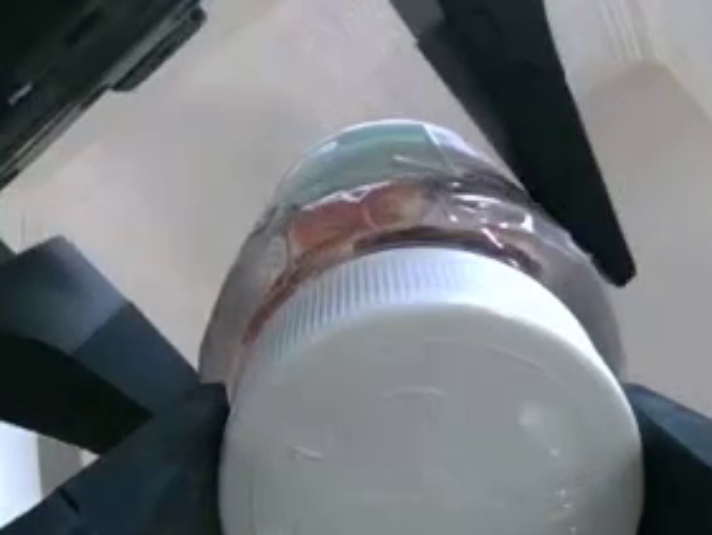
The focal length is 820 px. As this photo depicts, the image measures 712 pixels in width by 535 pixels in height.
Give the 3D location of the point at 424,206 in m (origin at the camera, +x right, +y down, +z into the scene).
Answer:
(0.009, -0.008, 0.113)

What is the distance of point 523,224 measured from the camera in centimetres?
11.3

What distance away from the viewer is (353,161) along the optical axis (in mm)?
130

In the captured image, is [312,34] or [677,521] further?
[312,34]

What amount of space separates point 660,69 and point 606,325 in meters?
0.433

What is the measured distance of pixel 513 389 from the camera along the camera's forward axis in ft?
0.295

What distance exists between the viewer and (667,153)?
0.477 metres

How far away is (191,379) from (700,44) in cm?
35.1

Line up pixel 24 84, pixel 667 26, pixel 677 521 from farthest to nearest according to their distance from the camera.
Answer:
1. pixel 667 26
2. pixel 24 84
3. pixel 677 521

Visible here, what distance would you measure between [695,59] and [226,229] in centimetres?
28.6

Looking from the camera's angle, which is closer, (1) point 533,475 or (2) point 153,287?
(1) point 533,475

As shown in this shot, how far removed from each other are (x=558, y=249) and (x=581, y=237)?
0.019 meters

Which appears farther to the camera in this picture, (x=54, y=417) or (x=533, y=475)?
(x=54, y=417)

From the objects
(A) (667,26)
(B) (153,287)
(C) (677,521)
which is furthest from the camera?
(B) (153,287)

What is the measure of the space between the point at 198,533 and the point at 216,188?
42.9 centimetres

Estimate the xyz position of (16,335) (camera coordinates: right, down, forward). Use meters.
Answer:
(-0.052, 0.010, 0.125)

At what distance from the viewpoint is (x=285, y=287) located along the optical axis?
0.109m

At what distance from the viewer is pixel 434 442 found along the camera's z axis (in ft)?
0.299

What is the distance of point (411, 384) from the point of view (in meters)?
0.090

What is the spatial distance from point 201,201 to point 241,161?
0.035 metres

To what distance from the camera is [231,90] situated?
471 millimetres

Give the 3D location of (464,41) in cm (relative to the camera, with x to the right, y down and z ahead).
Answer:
(1.6, -3.2, 11.8)

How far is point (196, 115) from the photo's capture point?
47.1cm
